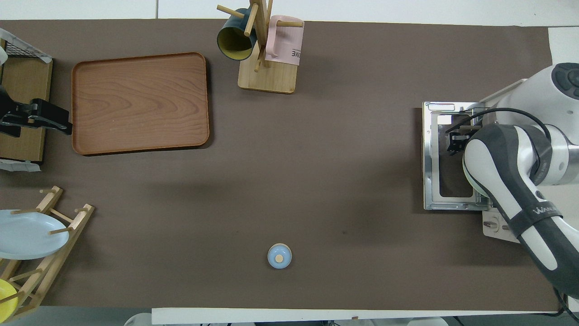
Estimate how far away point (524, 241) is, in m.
0.416
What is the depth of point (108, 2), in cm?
89.3
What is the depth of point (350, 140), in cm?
85.6
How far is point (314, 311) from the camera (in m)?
0.817
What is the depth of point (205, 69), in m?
0.869
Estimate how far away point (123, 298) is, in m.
0.810
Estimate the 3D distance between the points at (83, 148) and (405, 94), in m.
0.905
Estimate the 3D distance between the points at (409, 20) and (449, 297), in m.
0.771
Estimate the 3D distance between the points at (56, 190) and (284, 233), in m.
0.619
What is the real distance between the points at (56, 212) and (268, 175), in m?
0.578
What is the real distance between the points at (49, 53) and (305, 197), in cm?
82.3
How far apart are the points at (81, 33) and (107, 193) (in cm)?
46.2
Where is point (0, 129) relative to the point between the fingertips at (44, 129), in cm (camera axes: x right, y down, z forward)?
-4.2, 0.4, -3.8
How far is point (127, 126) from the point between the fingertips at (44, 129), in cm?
30.7
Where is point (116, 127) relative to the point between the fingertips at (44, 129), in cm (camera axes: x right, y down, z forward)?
-4.1, -3.9, 30.3
